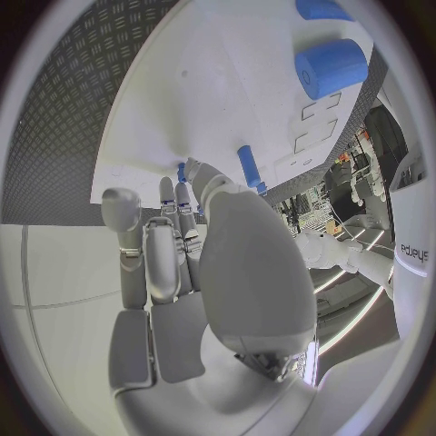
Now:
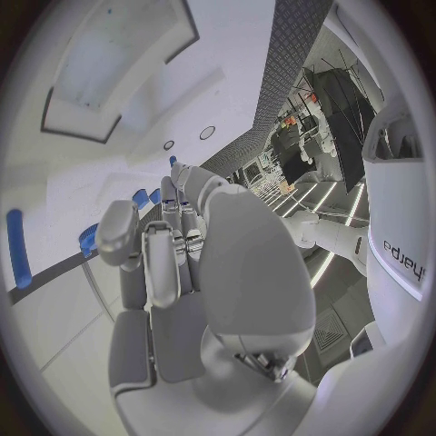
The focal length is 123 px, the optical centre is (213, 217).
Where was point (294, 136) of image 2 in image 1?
[347, 174]
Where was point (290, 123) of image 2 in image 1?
[343, 160]
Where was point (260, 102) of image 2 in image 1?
[332, 149]
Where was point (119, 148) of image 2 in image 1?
[282, 154]
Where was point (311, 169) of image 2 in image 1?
[360, 212]
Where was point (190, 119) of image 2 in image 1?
[306, 153]
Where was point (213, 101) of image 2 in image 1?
[317, 148]
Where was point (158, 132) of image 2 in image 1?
[295, 155]
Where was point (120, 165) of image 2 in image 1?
[273, 162]
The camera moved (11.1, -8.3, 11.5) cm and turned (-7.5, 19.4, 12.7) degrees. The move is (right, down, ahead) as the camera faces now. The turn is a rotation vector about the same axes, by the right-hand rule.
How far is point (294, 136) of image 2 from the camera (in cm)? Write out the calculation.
Same point in image 1: (347, 174)
Lens distortion: too large to triangulate
Depth: about 136.7 cm
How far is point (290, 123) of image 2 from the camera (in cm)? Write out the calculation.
Same point in image 1: (343, 160)
Lens distortion: too large to triangulate
Depth: about 130.4 cm
